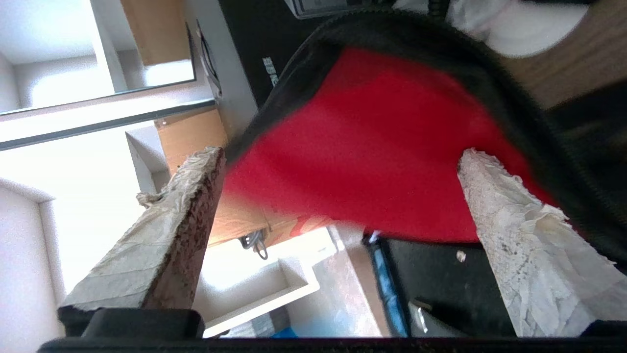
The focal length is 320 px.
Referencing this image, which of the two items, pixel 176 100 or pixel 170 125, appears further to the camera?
pixel 176 100

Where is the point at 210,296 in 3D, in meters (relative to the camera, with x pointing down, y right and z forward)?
(0.364, -0.323, 0.973)

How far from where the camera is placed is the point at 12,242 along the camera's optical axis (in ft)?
2.739

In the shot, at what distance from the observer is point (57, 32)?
114.6 cm

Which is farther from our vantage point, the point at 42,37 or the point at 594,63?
the point at 42,37

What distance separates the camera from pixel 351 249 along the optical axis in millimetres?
808

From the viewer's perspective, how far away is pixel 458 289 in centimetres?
27.8

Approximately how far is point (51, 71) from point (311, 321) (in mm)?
1476

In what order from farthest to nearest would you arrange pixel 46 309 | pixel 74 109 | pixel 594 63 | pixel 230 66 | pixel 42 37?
pixel 42 37, pixel 46 309, pixel 74 109, pixel 230 66, pixel 594 63

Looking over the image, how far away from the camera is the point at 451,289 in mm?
286

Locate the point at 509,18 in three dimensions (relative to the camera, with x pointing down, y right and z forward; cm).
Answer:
(-14.8, 17.9, 28.7)

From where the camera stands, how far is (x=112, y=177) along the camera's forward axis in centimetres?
101.0

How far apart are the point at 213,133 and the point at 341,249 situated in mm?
485

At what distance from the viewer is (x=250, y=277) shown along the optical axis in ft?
3.391

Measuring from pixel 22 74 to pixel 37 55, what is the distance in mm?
97

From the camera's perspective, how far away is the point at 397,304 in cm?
37.8

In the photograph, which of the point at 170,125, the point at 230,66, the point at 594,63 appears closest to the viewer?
the point at 594,63

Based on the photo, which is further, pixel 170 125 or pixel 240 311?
pixel 240 311

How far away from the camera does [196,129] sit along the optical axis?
0.565m

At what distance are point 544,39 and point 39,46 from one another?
5.174ft

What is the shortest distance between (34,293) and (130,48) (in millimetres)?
909

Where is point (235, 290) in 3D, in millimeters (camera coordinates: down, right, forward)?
(357, -254, 1006)

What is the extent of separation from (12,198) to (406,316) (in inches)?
43.06
